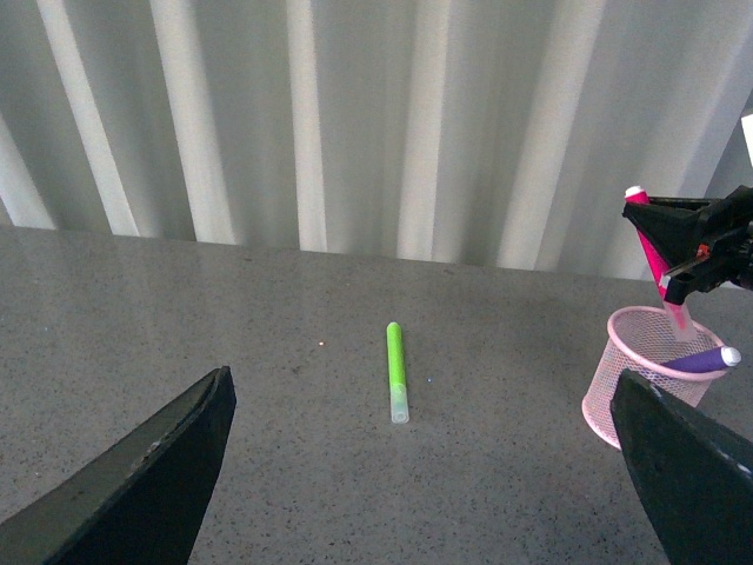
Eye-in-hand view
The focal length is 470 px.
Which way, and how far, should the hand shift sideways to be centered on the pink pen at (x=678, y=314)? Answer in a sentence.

The lateral move that lines the hand up with the pink pen at (x=678, y=314) is 0.235 m to the right.

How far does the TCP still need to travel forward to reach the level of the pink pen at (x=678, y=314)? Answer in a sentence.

The axial distance from the jaws to the pink pen at (x=678, y=314) is 0.237 m.

